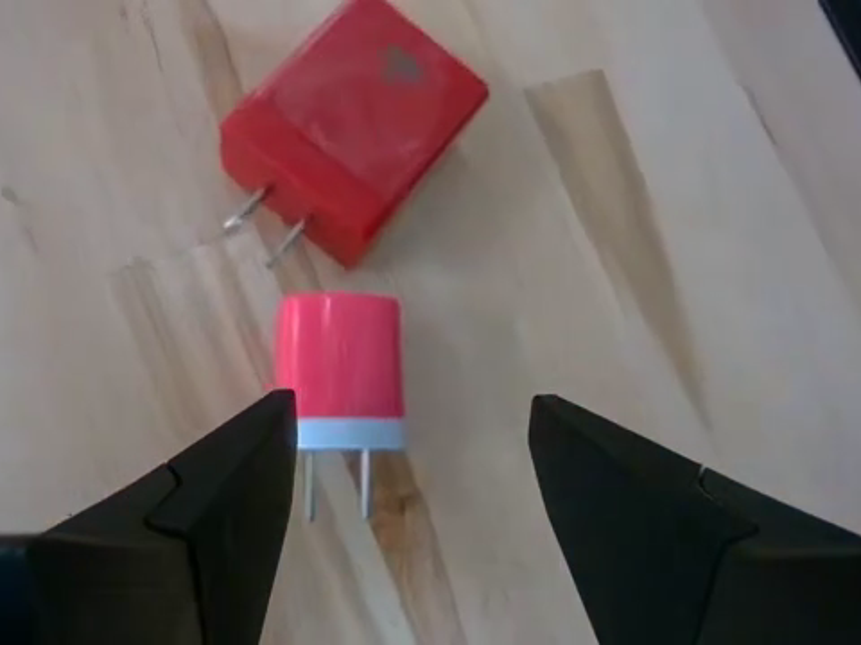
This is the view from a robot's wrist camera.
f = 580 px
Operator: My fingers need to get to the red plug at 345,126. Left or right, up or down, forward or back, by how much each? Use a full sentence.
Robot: The fingertips will meet the red plug at 345,126 after a gripper-frame move of 0.014 meters to the left, 0.053 meters up and 0.050 meters forward.
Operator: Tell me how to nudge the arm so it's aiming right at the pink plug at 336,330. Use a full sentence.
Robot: The alignment correction needed for the pink plug at 336,330 in the gripper's own frame is 0.016 meters to the left and 0.011 meters up.
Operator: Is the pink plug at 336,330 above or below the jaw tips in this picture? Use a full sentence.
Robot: In the picture, the pink plug at 336,330 is above the jaw tips.
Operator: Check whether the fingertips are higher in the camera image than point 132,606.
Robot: Yes.
